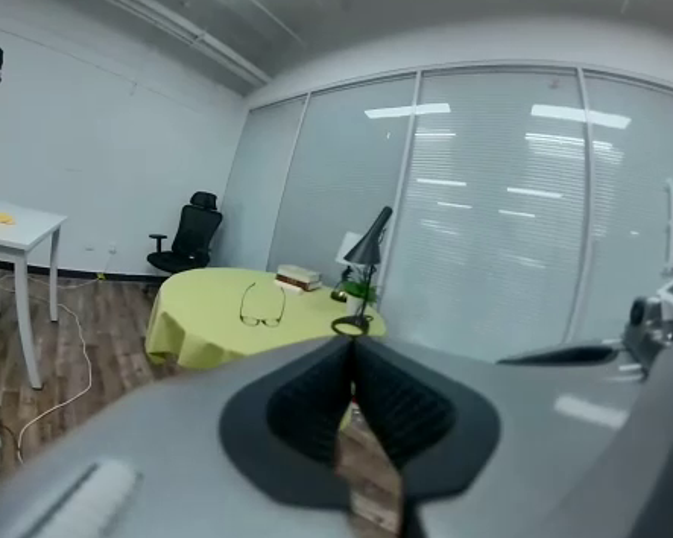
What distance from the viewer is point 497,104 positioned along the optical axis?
0.983 meters

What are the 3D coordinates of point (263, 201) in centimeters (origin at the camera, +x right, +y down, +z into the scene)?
(-73.5, -65.6, 215.1)

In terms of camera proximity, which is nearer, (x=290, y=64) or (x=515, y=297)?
(x=515, y=297)

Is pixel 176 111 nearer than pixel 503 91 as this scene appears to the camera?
No

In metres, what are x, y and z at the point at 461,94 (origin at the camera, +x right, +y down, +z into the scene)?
(0.832, -1.113, 1.100)

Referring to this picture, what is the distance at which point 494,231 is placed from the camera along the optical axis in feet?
3.564

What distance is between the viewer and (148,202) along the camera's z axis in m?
2.103

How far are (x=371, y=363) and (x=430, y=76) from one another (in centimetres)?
189.9

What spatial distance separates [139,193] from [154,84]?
1.252 m

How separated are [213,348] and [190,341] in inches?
2.92

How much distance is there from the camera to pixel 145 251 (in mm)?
2247

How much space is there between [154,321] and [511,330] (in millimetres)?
1592

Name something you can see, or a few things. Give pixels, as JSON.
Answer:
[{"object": "glasses", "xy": [251, 321]}]

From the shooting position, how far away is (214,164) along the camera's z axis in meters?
2.539

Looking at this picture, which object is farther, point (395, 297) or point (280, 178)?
point (280, 178)

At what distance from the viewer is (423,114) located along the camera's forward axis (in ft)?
4.128

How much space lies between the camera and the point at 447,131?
1181 millimetres

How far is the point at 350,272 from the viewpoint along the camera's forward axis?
1.308 metres
